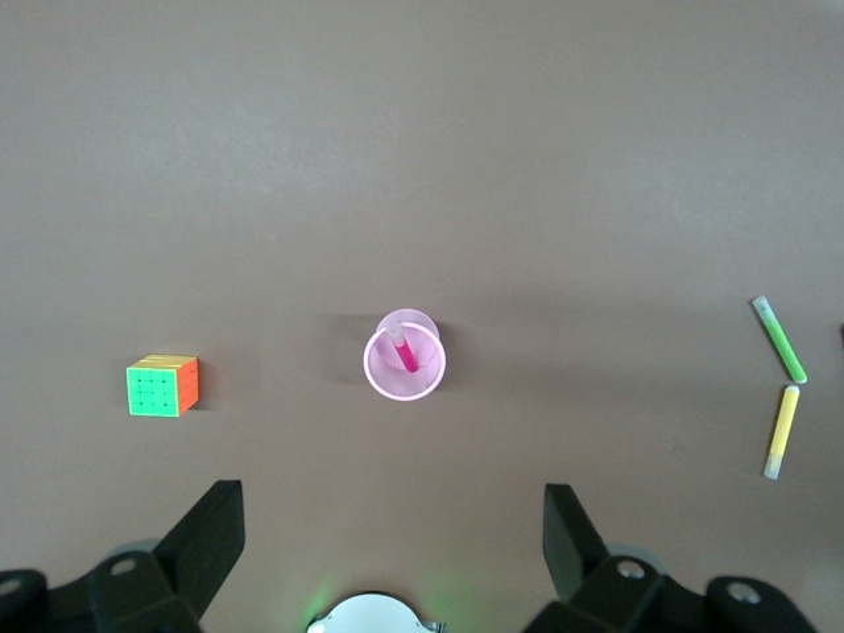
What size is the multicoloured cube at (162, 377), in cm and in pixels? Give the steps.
Real size ≈ 7.7 cm
Edges: (162, 355), (162, 416)
Apparent size = 416 - 355 = 61 px
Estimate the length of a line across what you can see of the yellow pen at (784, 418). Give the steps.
Real size ≈ 13.3 cm
Edges: (770, 477), (793, 385)
Apparent size = √((793 - 770)² + (477 - 385)²) = 95 px
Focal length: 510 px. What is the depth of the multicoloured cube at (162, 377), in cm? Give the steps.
Depth = focal length · real size / apparent size = 510 · 7.7 / 61 = 64.4 cm
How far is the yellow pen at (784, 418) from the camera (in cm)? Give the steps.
Depth = focal length · real size / apparent size = 510 · 13.3 / 95 = 71.4 cm
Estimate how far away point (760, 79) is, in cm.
60.0
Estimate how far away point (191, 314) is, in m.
0.65
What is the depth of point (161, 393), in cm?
61.0
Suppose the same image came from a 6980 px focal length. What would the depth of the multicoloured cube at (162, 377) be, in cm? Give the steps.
Depth = focal length · real size / apparent size = 6980 · 7.7 / 61 = 881.1 cm
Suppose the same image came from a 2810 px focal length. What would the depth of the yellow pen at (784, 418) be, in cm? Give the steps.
Depth = focal length · real size / apparent size = 2810 · 13.3 / 95 = 393.4 cm
